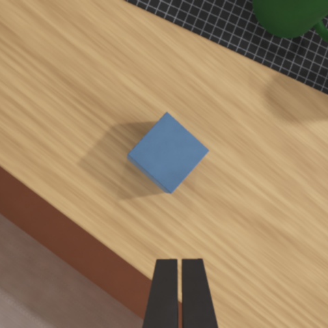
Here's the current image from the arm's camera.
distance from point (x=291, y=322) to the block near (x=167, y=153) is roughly 230 mm
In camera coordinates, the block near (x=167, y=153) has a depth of 367 mm.
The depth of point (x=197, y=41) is 432 mm.
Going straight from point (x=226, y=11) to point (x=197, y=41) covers 46 mm.
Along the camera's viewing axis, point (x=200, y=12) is 431 mm out.
